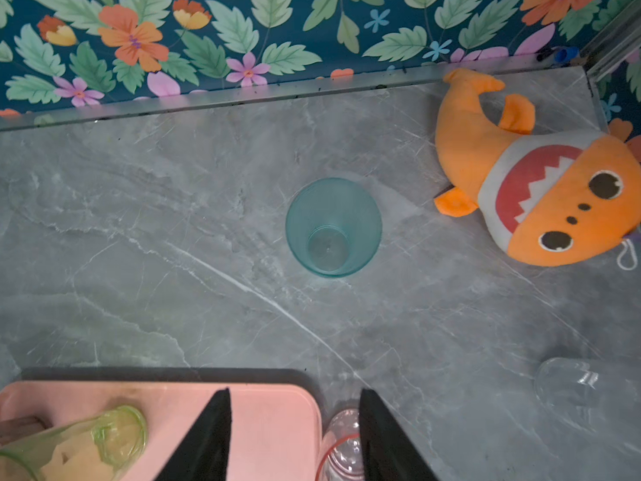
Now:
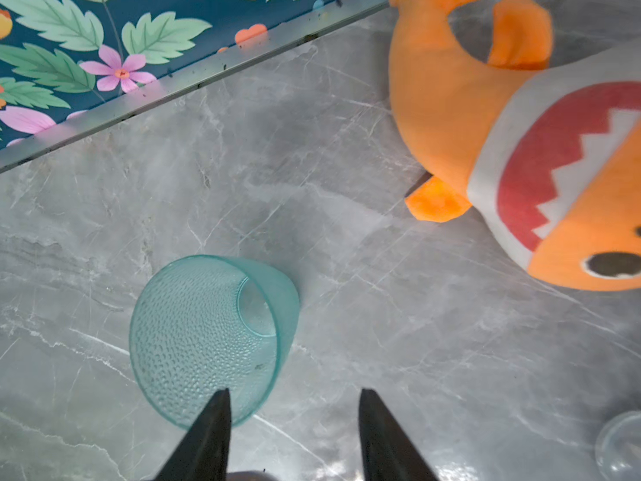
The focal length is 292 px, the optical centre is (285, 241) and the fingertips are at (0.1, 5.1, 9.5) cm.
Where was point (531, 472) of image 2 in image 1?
[493, 391]
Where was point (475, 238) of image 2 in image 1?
[475, 233]
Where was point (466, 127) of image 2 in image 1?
[483, 156]
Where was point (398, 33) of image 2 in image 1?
[448, 97]
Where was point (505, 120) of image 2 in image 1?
[506, 156]
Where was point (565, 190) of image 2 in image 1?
[534, 194]
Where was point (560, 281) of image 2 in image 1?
[525, 257]
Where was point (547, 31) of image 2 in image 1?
[532, 116]
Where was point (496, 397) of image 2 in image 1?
[476, 337]
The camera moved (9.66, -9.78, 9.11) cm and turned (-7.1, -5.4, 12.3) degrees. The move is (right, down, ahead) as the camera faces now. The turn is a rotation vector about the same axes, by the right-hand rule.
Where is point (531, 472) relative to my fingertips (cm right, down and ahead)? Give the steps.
Same point in image 1: (493, 391)
Lens distortion: small
Without the rotation = (493, 391) rotated by (7.1, 5.4, -12.3) degrees = (551, 307)
Parallax in y = 307 - 472 = -165 px
Pixels from centre = 307 - 241 = 66 px
Depth = (focal length · move down - pixels from centre · move ahead) / parallax = (292 · (-9.78) - 66 · 9.11) / (-165) = (-2855.76 - 601.26) / (-165) = -3457.02 / (-165) = 21.0 cm
Right of the camera ≈ 17.7 cm
Down from the camera ≈ 15.7 cm
From the fingertips = (right, down, depth) - fingertips = (17.7, 15.7, 21.0) - (0.1, 5.1, 9.5) = (17.6, 10.6, 11.5) cm
Would the fingertips close on that exact spot? no
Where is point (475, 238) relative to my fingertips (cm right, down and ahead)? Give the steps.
Same point in image 1: (475, 233)
Lens distortion: small
Without the rotation = (475, 233) rotated by (7.1, 5.4, -12.3) degrees = (510, 147)
Parallax in y = 147 - 238 = -91 px
Pixels from centre = 147 - 241 = -94 px
Depth = (focal length · move down - pixels from centre · move ahead) / parallax = (292 · (-9.78) - (-94) · 9.11) / (-91) = (-2855.76 - (-856.34)) / (-91) = -1999.42 / (-91) = 22.0 cm
Right of the camera = (x - centre x) · depth / focal length = (475 - 285) · 22.0 / 292 = 14.3 cm
Down from the camera = (y - centre y) · depth / focal length = (238 - 241) · 22.0 / 292 = -0.2 cm
From the fingertips = (right, down, depth) - fingertips = (14.3, -0.2, 22.0) - (0.1, 5.1, 9.5) = (14.2, -5.3, 12.5) cm
Would the fingertips close on that exact spot? no
